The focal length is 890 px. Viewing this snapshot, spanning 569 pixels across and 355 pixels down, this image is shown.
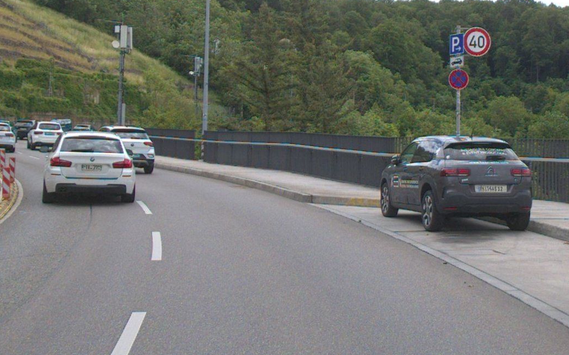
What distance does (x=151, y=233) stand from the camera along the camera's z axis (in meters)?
13.6

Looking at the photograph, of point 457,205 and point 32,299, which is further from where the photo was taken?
point 457,205

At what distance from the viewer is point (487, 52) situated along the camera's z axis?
20.8 meters

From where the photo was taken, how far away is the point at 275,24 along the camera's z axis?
53.9m

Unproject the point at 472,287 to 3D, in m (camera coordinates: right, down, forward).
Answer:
(1.88, 1.06, 8.82)

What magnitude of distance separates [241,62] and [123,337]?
45483 mm

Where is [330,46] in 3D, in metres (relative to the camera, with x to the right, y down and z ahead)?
(2.11, -5.76, 40.66)

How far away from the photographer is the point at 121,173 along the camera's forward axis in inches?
697

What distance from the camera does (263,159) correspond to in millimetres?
32668

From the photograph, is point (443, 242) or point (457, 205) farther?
point (457, 205)

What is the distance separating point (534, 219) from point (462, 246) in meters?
2.67

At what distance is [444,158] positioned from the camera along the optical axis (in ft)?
46.0

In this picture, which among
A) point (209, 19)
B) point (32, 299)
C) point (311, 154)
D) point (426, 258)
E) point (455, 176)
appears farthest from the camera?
point (209, 19)

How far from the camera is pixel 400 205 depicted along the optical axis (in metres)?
16.5

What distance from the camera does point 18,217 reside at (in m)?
16.0

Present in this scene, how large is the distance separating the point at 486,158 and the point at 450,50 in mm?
5248

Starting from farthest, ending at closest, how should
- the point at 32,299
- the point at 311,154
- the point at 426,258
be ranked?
the point at 311,154 → the point at 426,258 → the point at 32,299

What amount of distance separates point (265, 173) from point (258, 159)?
173 inches

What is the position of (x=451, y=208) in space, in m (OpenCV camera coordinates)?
(2.58, 0.46, 13.61)

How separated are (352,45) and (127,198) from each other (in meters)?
30.0

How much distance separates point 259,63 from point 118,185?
110ft

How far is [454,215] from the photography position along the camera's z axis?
14.6m

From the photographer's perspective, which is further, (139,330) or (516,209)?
(516,209)
